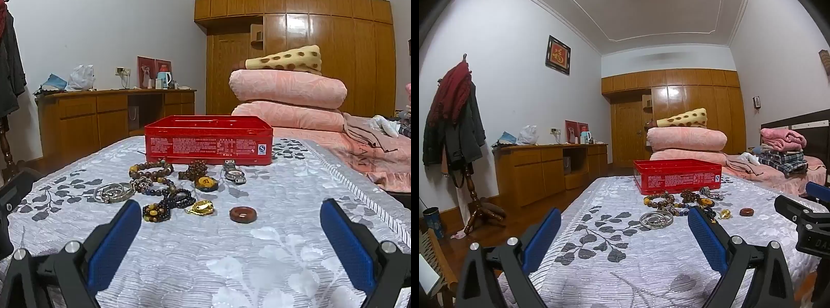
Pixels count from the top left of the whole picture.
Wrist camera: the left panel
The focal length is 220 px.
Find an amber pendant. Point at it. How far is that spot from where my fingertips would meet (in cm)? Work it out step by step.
Where the fingertips would meet: at (232, 201), depth ~ 12.9 cm
Amber pendant: at (205, 183), depth ~ 30.6 cm
Ahead = object depth - fingertip depth = 30.6 - 12.9 = 17.7 cm
Right of the fingertips ~ -3.7 cm
Down from the fingertips ~ 2.4 cm
Total distance = sqrt(ahead**2 + right**2 + down**2) = sqrt(17.7**2 + (-3.7)**2 + 2.4**2) = 18.2 cm
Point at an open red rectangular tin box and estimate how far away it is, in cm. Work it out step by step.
Position in the image: (209, 140)
Edge pixels: (144, 139), (272, 141)
Size in the image = sqrt((272 - 144)**2 + (141 - 139)**2) = 128 px
True size ~ 24.0 cm
Distance = focal length * true size / size in the image = 220 * 24.0 / 128 = 41.2 cm
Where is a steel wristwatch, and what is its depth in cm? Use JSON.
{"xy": [235, 173], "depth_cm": 34.4}
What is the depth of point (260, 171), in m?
0.375
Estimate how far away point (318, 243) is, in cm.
17.3
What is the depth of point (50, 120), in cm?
129.1
